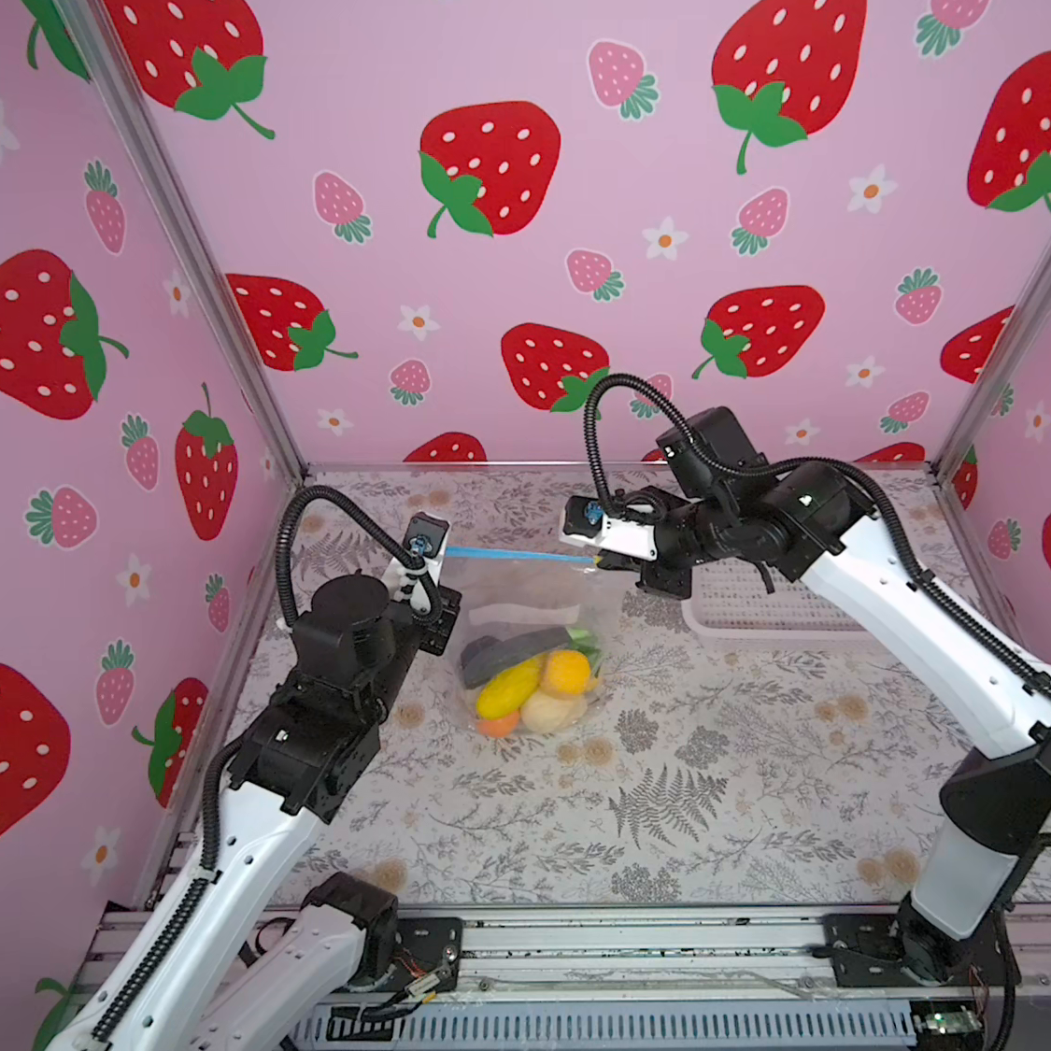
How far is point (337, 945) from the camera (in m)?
0.612
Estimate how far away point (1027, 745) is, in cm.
44.4
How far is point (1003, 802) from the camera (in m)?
0.466
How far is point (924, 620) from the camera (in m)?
0.470
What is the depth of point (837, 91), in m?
0.816
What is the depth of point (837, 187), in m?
0.906
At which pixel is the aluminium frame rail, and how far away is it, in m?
(530, 983), 0.743 m
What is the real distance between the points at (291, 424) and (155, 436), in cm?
33.1
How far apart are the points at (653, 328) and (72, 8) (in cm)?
77.2
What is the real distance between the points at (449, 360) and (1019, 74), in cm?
83.6
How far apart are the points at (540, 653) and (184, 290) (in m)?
0.701
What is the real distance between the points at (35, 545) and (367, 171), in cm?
59.2
